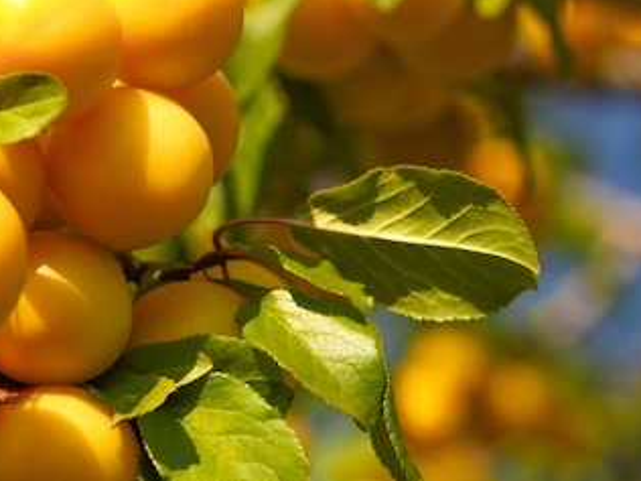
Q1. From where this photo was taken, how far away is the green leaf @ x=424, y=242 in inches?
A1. 16.3 inches

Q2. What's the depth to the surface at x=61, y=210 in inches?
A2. 15.7 inches

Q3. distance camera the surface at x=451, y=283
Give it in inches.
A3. 16.4 inches

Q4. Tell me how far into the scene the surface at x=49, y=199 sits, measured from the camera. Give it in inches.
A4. 15.9 inches

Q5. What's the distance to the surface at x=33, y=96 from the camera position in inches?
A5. 14.8 inches

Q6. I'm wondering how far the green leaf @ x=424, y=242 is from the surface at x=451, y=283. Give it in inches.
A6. 0.4 inches

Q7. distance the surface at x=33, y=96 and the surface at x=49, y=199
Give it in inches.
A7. 1.3 inches

